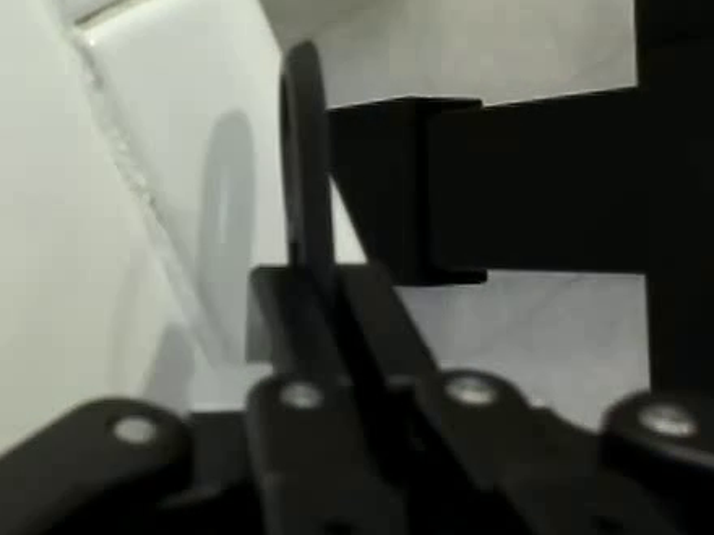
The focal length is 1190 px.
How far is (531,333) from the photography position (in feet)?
5.471

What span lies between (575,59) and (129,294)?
5.101 ft

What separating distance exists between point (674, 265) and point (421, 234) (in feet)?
0.521

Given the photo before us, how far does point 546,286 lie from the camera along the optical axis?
5.508ft

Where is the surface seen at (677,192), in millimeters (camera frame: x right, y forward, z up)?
(124, 511, 31)

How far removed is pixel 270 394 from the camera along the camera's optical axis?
130 mm

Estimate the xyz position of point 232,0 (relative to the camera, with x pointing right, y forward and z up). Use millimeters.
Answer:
(-22, 209, 47)

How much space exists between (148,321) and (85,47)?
47mm

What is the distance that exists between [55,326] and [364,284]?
5.6cm

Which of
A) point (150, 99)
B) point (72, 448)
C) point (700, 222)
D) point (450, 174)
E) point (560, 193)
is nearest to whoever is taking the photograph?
point (72, 448)

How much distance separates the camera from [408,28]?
150.9 centimetres

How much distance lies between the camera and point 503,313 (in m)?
1.639

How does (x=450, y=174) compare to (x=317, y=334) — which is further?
(x=450, y=174)

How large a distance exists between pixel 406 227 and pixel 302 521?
54.8cm

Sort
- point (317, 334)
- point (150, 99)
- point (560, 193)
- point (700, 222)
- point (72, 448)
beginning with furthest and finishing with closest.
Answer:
point (560, 193)
point (700, 222)
point (150, 99)
point (317, 334)
point (72, 448)

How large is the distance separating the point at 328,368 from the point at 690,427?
0.037m

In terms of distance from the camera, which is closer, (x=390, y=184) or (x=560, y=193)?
(x=560, y=193)

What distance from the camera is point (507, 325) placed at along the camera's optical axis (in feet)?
5.382

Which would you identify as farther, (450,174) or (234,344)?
(450,174)

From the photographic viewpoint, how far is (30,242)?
0.186m

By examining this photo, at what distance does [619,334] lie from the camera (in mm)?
1762

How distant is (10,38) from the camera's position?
0.602 ft

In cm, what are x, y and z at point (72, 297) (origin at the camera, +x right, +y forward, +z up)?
(-4.6, 19.1, -0.5)
